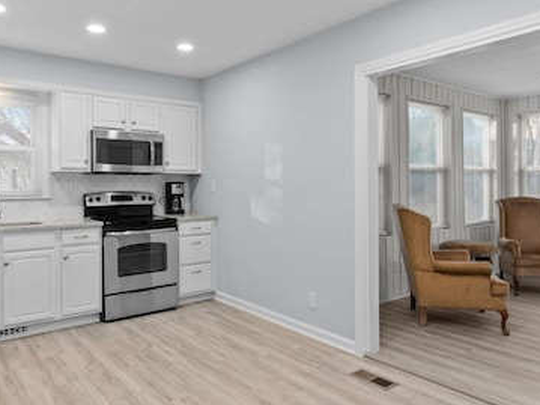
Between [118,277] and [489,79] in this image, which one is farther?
[489,79]

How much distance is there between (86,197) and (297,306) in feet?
7.63

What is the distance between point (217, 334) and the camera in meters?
3.85

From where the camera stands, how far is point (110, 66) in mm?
4498

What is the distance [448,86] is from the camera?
5.68 metres

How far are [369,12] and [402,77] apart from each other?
1926 millimetres

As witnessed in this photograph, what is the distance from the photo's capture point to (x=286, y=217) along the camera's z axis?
4.09m

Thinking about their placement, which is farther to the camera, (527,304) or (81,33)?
(527,304)

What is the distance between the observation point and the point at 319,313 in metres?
3.80

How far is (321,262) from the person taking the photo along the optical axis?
3778mm

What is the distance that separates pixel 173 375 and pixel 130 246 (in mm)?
1585

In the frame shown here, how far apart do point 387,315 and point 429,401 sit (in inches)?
68.0

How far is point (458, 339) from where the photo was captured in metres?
3.87

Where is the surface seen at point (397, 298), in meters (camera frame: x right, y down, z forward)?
(1.41, 1.06, 5.17)

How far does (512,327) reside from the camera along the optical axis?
4.24 metres

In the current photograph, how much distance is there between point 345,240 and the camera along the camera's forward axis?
3564mm

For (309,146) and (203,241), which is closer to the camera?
(309,146)

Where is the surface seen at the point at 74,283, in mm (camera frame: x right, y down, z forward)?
(-1781, 732, 3929)

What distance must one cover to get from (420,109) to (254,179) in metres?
2.38

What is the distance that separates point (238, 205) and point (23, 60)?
2.52m

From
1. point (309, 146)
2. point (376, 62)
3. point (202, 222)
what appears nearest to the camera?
point (376, 62)

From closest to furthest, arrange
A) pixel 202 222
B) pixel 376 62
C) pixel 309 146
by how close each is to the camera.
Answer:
pixel 376 62 < pixel 309 146 < pixel 202 222

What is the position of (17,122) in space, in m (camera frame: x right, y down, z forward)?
(-2.49, -0.78, 4.11)
